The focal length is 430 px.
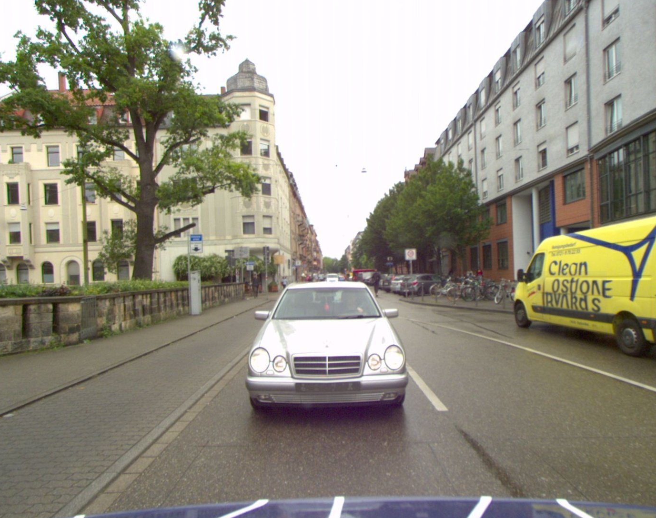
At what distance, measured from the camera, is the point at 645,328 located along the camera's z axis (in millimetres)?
7002

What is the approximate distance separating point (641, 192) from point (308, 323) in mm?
18623

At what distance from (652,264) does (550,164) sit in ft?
76.6

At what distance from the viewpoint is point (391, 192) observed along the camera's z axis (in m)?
59.9

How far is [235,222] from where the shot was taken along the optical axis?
4071 centimetres

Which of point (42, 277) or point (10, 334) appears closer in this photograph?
point (10, 334)

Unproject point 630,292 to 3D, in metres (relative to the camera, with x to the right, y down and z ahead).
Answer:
(5.33, 0.59, 7.44)

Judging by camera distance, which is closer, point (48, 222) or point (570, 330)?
point (570, 330)

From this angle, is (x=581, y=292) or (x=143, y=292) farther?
(x=143, y=292)

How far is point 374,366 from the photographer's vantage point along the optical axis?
4.34m

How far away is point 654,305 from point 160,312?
43.9 ft

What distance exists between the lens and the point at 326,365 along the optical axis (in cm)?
430

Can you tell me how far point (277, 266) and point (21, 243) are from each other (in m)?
23.3

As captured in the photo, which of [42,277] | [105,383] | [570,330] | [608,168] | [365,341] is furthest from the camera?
[42,277]

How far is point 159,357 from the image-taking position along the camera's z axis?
363 inches

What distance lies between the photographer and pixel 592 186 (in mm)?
23074

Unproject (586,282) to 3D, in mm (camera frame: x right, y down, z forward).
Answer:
(5332, 494, 8728)

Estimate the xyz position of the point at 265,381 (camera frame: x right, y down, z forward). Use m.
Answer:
(-0.61, 1.23, 4.29)

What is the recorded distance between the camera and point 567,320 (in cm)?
932

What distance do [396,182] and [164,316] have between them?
1931 inches

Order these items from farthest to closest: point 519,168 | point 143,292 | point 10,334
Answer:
point 519,168, point 143,292, point 10,334

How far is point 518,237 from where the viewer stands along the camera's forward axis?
3363 centimetres

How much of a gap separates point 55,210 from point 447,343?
42672 millimetres
